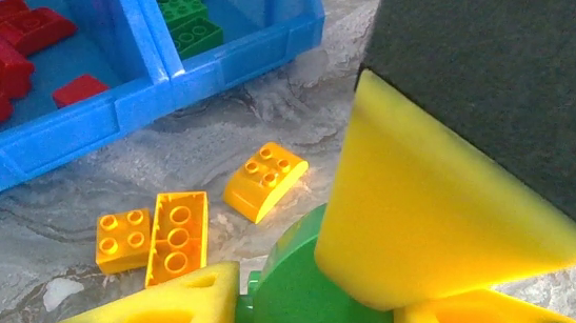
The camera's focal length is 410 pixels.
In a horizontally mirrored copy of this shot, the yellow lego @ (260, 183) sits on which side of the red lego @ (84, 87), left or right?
left
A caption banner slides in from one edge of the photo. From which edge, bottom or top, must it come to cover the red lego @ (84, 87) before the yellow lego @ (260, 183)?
top
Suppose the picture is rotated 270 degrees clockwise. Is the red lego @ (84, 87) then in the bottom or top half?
bottom
